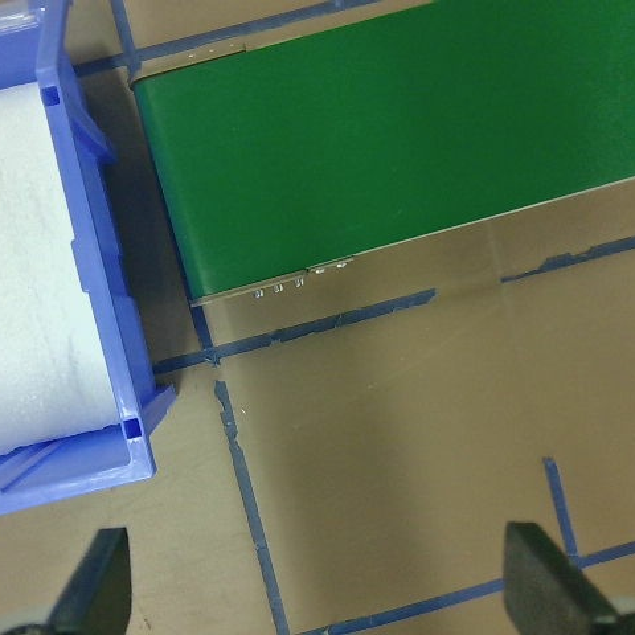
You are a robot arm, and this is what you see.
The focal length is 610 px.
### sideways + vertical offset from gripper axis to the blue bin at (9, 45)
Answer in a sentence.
Move 0.182 meters left and 0.213 meters up to align with the blue bin at (9, 45).

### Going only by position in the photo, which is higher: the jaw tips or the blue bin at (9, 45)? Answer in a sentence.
In the photo, the blue bin at (9, 45) appears higher than the jaw tips.

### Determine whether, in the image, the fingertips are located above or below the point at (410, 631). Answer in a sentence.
The fingertips appear above the point at (410, 631) in the image.

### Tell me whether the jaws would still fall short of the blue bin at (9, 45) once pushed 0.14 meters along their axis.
Yes.

